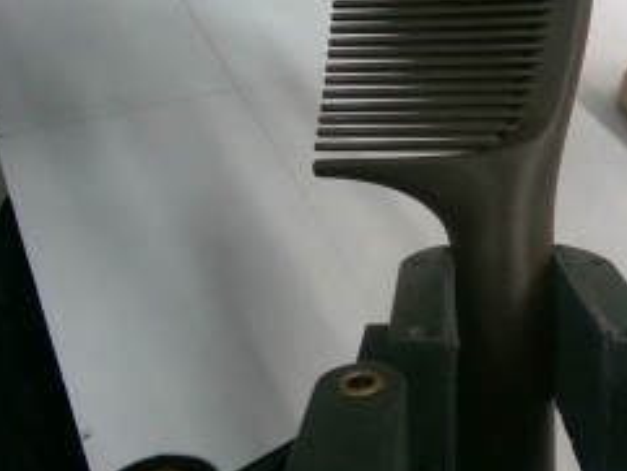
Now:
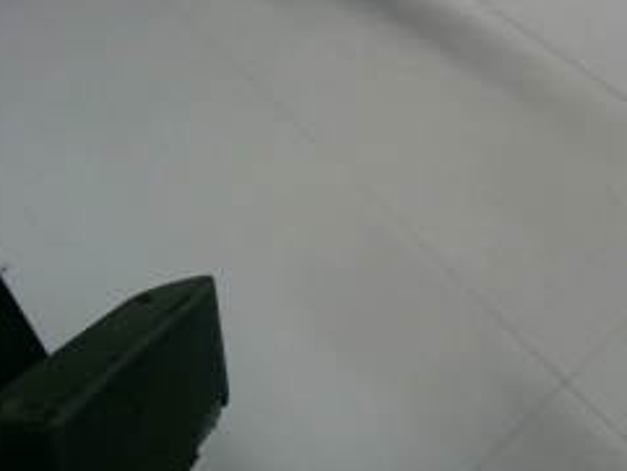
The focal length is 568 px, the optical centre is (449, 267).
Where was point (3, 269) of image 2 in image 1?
[86, 435]
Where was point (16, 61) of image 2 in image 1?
[144, 205]
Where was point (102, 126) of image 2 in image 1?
[215, 300]
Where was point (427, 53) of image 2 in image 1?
hidden
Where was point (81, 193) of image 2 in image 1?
[181, 369]
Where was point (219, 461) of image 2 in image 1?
out of view
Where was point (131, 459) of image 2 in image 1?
on the gripper
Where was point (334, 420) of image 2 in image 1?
out of view
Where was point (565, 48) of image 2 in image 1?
out of view
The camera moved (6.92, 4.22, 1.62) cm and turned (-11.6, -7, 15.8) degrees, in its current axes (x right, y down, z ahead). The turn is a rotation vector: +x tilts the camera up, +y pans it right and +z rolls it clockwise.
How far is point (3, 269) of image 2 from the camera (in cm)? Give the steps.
In image 1: (86, 435)
Lens distortion: small
Without the rotation = (86, 435) rotated by (11.6, 7, -15.8) degrees = (228, 383)
Parallax in x = 228 - 3 = 225 px
Pixels from centre = 228 - 449 = -221 px
Depth = (focal length * move right - pixels from centre * move ahead) / parallax = (568 * 6.92 - (-221) * 1.62) / 225 = (3930.56 - (-358.02)) / 225 = 4288.58 / 225 = 19.1 cm
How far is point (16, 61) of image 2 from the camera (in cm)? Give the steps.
In image 1: (144, 205)
Lens distortion: small
Without the rotation = (144, 205) rotated by (11.6, 7, -15.8) degrees = (200, 168)
Parallax in x = 200 - 16 = 184 px
Pixels from centre = 200 - 449 = -249 px
Depth = (focal length * move right - pixels from centre * move ahead) / parallax = (568 * 6.92 - (-249) * 1.62) / 184 = (3930.56 - (-403.38)) / 184 = 4333.94 / 184 = 23.6 cm
